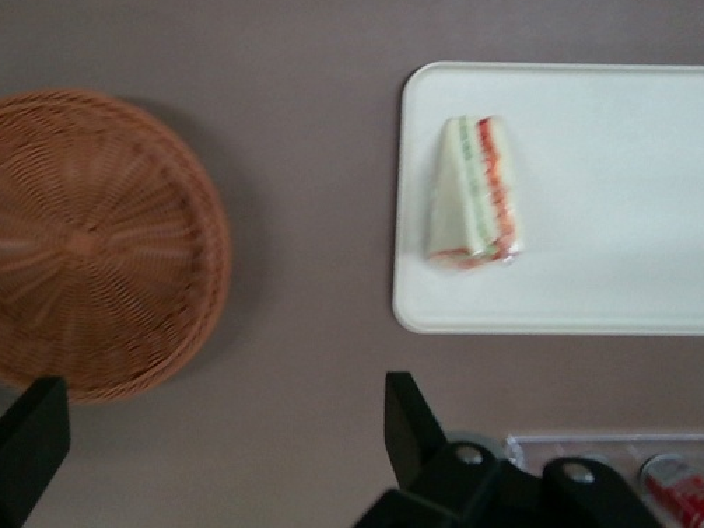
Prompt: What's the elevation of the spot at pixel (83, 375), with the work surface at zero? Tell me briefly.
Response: It's 0.038 m up.

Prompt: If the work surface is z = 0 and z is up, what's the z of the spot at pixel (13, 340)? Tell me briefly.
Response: Its height is 0.030 m.

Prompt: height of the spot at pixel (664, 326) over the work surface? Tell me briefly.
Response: Its height is 0.000 m.

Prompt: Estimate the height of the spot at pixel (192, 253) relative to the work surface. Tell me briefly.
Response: It's 0.016 m up.

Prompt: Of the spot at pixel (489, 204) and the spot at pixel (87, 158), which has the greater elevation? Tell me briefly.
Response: The spot at pixel (489, 204) is higher.

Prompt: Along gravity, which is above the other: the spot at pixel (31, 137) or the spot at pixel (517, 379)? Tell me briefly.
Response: It's the spot at pixel (31, 137).

